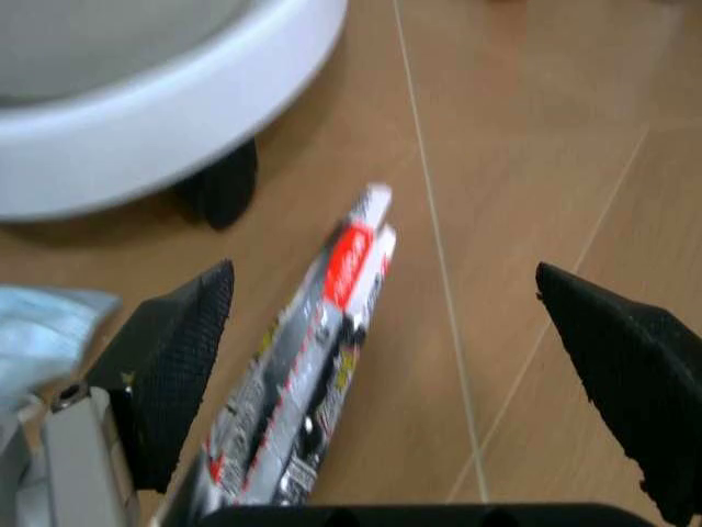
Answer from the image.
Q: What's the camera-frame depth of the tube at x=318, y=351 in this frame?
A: 8.1 in
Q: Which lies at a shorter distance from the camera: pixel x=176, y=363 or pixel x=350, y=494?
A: pixel x=176, y=363
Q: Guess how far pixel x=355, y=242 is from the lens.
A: 9.1 in
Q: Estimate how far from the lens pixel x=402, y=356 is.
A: 9.4 in
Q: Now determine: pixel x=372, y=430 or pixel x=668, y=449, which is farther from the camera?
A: pixel x=372, y=430
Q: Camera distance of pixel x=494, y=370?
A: 9.1 in
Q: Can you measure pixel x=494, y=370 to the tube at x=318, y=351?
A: 4.6 in
